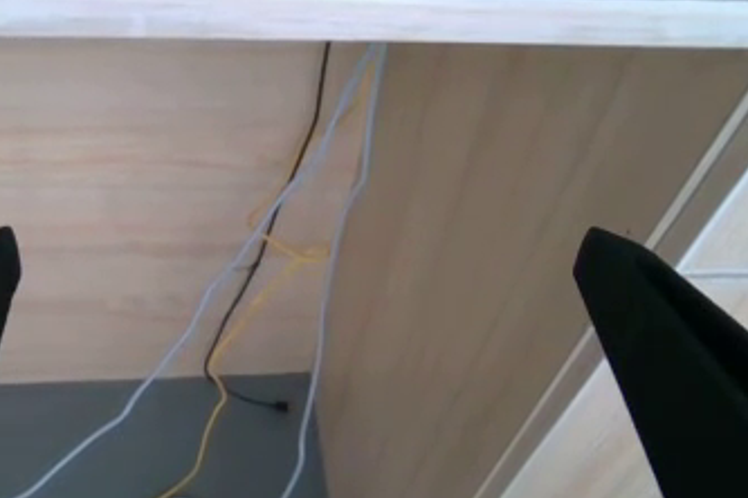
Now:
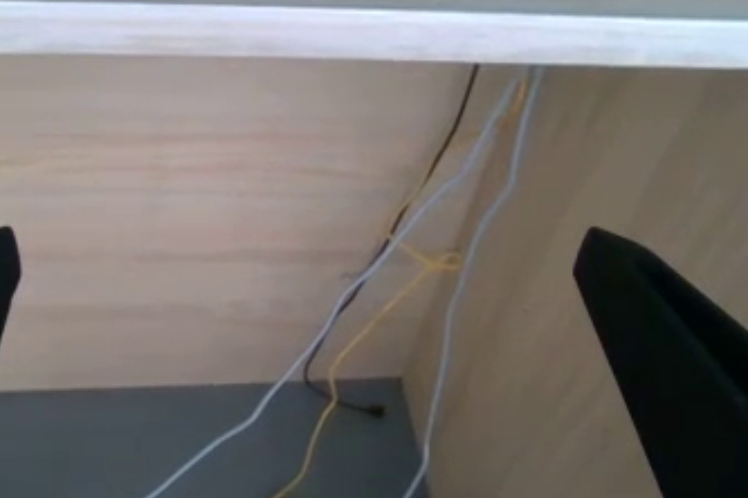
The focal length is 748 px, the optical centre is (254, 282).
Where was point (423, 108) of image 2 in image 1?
[285, 97]
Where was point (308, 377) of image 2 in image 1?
[206, 373]
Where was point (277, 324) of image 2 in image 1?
[172, 318]
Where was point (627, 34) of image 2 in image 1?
[114, 4]
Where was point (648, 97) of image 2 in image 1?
[457, 84]
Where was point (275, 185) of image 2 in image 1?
[143, 177]
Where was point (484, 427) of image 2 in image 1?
[359, 422]
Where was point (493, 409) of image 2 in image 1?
[364, 404]
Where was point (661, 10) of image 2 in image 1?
out of view
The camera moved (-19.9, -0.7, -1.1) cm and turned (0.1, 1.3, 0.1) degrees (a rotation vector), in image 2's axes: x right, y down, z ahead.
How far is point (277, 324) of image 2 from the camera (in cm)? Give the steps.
Same point in image 1: (172, 318)
Lens distortion: small
With the camera's turn undone = (172, 318) rotated by (-0.1, -1.3, -0.1) degrees = (155, 320)
Parallax in x = 155 - 277 = -122 px
Pixels from centre = 155 - 254 = -99 px
Depth = (focal length * move right - pixels from centre * move ahead) / parallax = (748 * (-19.9) - (-99) * (-1.1)) / (-122) = (-14885.2 - 108.9) / (-122) = -14994.1 / (-122) = 122.9 cm
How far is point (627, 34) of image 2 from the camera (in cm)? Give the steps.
Same point in image 1: (114, 4)
Lens distortion: small
With the camera's turn undone = (114, 4) rotated by (-0.1, -1.3, -0.1) degrees = (96, 4)
Parallax in x = 96 - 627 = -531 px
Pixels from centre = 96 - 254 = -158 px
Depth = (focal length * move right - pixels from centre * move ahead) / parallax = (748 * (-19.9) - (-158) * (-1.1)) / (-531) = (-14885.2 - 173.8) / (-531) = -15059 / (-531) = 28.4 cm
